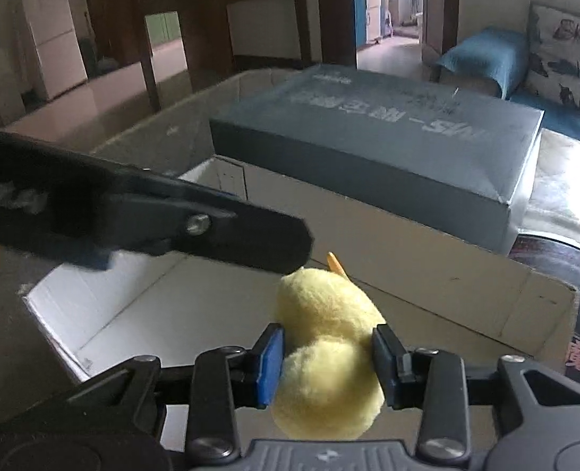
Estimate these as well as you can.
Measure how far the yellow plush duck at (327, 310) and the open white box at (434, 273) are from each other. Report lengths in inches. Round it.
5
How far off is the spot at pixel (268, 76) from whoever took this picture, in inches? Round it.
26
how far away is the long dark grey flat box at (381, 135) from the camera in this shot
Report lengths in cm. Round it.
30
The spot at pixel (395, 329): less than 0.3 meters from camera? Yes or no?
Yes
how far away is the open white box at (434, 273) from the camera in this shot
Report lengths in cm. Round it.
23
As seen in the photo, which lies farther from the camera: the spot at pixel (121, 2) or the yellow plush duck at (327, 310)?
spot at pixel (121, 2)
